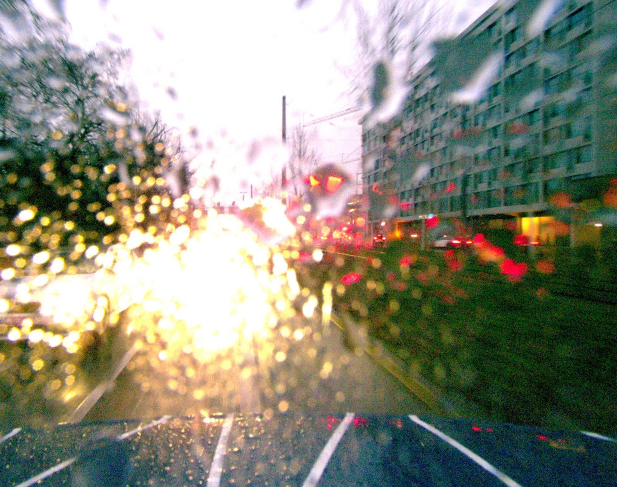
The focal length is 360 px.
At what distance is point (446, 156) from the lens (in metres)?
65.1

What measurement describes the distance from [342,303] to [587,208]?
46468 millimetres

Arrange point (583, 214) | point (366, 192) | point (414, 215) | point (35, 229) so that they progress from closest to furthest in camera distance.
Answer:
1. point (35, 229)
2. point (366, 192)
3. point (583, 214)
4. point (414, 215)

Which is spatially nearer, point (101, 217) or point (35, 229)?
point (35, 229)

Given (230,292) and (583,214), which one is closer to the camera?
(230,292)

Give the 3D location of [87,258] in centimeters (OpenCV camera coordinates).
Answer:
(-399, 28, 573)

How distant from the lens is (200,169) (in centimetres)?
4476

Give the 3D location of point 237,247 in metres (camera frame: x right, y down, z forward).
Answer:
(-3.08, 0.20, 14.71)

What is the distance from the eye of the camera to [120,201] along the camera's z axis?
2501 centimetres

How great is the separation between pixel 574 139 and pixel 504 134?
984 cm

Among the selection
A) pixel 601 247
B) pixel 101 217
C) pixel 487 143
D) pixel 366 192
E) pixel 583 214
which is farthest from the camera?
pixel 487 143

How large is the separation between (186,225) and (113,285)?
63.8 meters

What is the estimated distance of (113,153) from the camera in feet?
72.6

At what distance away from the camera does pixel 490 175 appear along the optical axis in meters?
55.1

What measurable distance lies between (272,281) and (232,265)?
395 centimetres

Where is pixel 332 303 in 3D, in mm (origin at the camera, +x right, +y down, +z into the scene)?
(416, 1265, 7838)

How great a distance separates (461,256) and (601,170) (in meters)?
25.4

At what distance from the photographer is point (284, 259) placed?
1980cm

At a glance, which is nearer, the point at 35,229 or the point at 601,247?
the point at 35,229

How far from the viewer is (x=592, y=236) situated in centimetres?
4651

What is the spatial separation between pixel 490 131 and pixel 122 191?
4999cm

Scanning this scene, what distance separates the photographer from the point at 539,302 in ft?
29.4

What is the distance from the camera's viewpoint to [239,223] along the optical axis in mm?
14053
